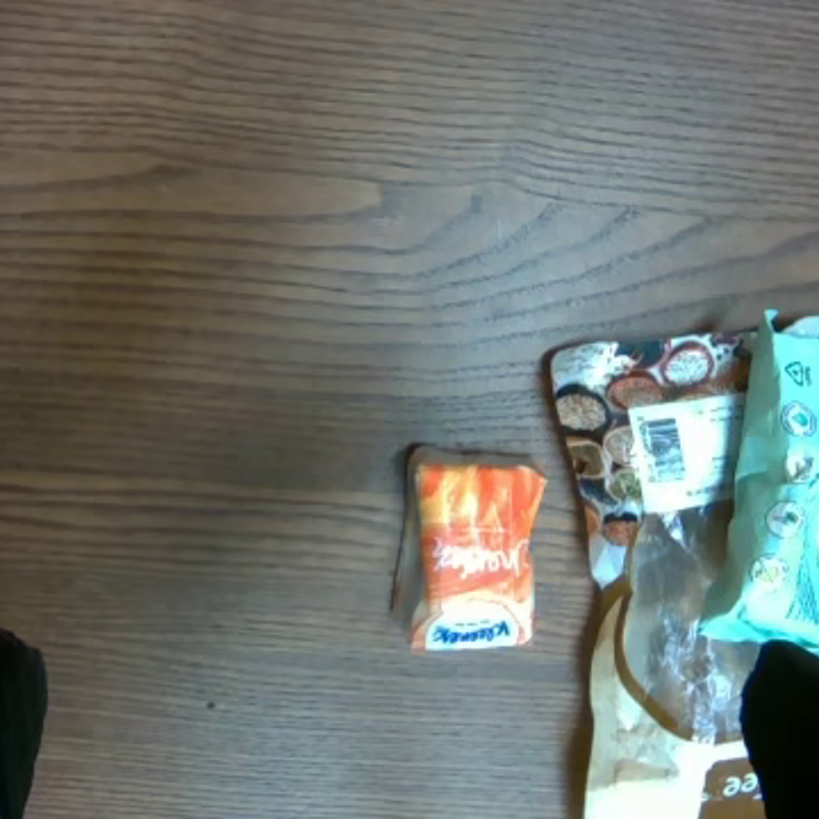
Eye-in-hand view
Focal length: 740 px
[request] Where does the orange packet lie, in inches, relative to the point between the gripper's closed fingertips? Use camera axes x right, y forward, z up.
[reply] (1.1, 7.1, -1.1)
